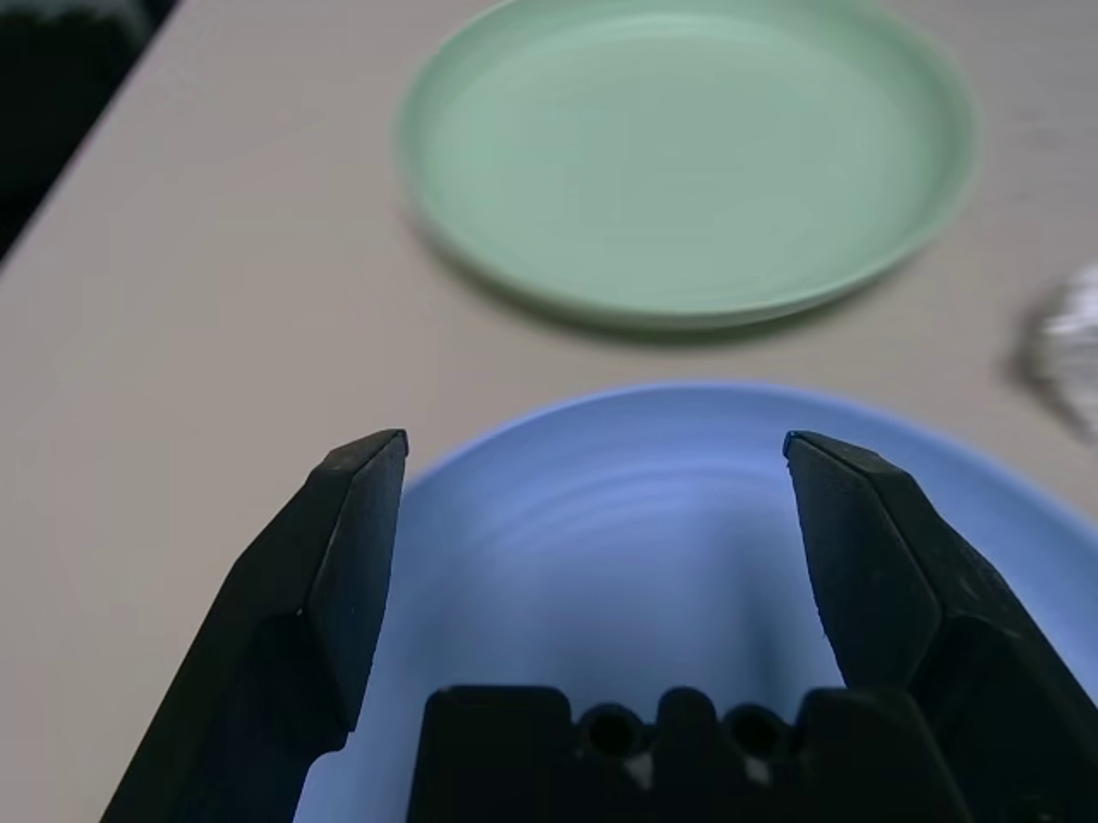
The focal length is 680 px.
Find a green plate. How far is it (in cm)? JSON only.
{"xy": [645, 163], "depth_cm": 24.8}
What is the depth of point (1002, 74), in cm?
27.0
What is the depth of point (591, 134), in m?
0.260
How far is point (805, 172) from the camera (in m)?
0.236
